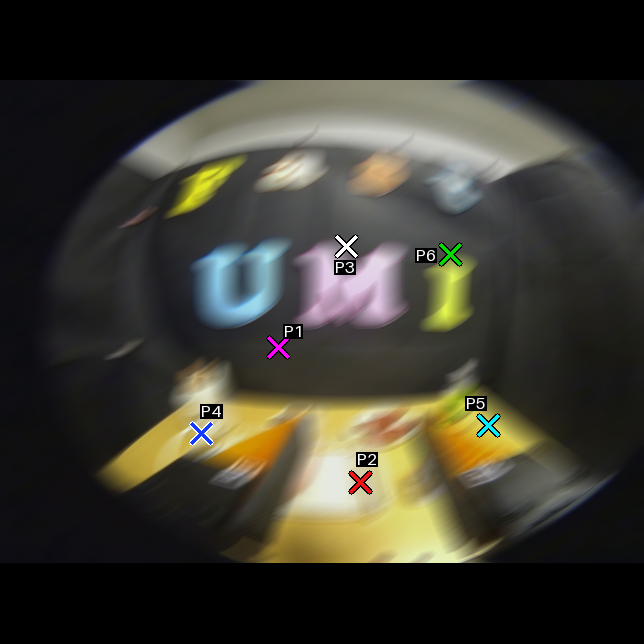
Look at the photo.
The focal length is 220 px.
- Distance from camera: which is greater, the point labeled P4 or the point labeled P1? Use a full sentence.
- Between the point labeled P1 and the point labeled P4, the one that lies farther from the camera is the point labeled P1.
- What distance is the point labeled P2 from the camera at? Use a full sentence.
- The distance from the camera to the point labeled P2 is 320 mm.
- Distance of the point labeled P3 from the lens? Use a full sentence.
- The camera sees the point labeled P3 at a depth of 741 mm.
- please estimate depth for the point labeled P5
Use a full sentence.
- The point labeled P5 is at a depth of 435 mm.
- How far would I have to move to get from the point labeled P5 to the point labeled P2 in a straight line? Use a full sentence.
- The Euclidean distance from the point labeled P5 to the point labeled P2 measures 430 mm.
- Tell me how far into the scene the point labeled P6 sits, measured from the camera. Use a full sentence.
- The photo places the point labeled P6 at a depth of 734 mm.
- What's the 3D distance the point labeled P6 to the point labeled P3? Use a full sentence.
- The distance separating the point labeled P6 and the point labeled P3 is roughly 421 mm.
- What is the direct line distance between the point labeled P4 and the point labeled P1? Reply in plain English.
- Straight-line distance, the point labeled P4 to the point labeled P1: 438 mm.
